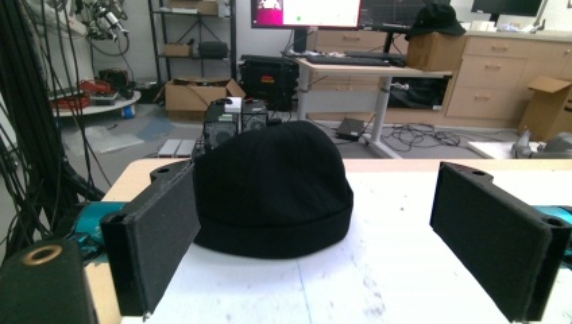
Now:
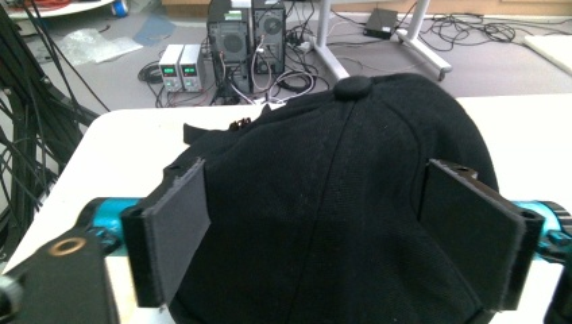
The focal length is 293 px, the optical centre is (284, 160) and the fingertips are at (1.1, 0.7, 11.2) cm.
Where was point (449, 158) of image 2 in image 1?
[314, 150]
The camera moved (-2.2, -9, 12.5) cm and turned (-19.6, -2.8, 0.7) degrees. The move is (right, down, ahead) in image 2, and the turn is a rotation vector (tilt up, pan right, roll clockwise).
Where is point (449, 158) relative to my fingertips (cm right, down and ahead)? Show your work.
Match in image 1: (314, 150)
Lens distortion: small
With the camera's turn undone = (314, 150) rotated by (19.6, 2.8, -0.7) degrees = (331, 43)
Shift in x = 331 - 449 = -118 px
Pixels from centre = 331 - 284 = 47 px
Depth = (focal length × move right - pixels from centre × move ahead) / shift = (293 × (-2.2) - 47 × 12.5) / (-118) = (-644.6 - 587.5) / (-118) = -1232.1 / (-118) = 10.4 cm
Right of the camera = (x - centre x) × depth / focal length = (449 - 284) × 10.4 / 293 = 5.9 cm
Down from the camera = (y - centre y) × depth / focal length = (158 - 160) × 10.4 / 293 = -0.1 cm
Offset = (right, down, depth) - fingertips = (5.9, -0.1, 10.4) - (1.1, 0.7, 11.2) = (4.8, -0.8, -0.8) cm
Would closing now pinch that exact spot? maybe
